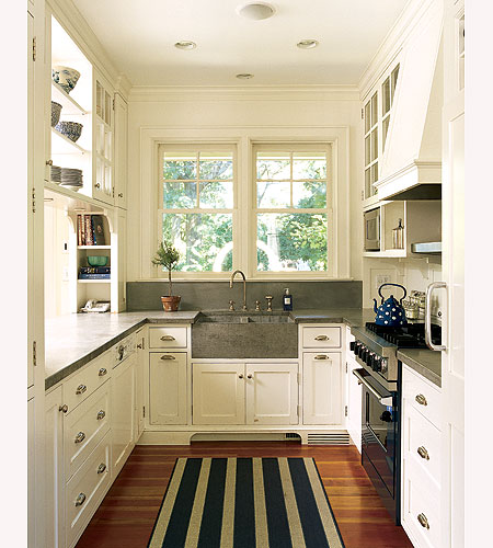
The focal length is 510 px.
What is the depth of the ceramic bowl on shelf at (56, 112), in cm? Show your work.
Edge pixels: (55, 101), (54, 127)
Physical size ≈ 14.1 cm
Size in pixels = √((55 − 54)² + (127 − 101)²) = 26 px
Distance = focal length × physical size ÷ size in pixels = 510 × 14.1 ÷ 26 = 276.6 cm
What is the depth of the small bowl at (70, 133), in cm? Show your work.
Edge pixels: (58, 122), (80, 136)
Physical size ≈ 16.0 cm
Size in pixels = √((80 − 58)² + (136 − 122)²) = 26 px
Distance = focal length × physical size ÷ size in pixels = 510 × 16.0 ÷ 26 = 313.8 cm
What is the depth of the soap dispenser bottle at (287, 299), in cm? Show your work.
Edge pixels: (287, 288), (288, 311)
Physical size ≈ 19.7 cm
Size in pixels = √((288 − 287)² + (311 − 288)²) = 23 px
Distance = focal length × physical size ÷ size in pixels = 510 × 19.7 ÷ 23 = 436.8 cm
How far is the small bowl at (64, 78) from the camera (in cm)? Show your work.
Edge pixels: (54, 67), (76, 86)
Physical size ≈ 16.9 cm
Size in pixels = √((76 − 54)² + (86 − 67)²) = 29 px
Distance = focal length × physical size ÷ size in pixels = 510 × 16.9 ÷ 29 = 297.2 cm
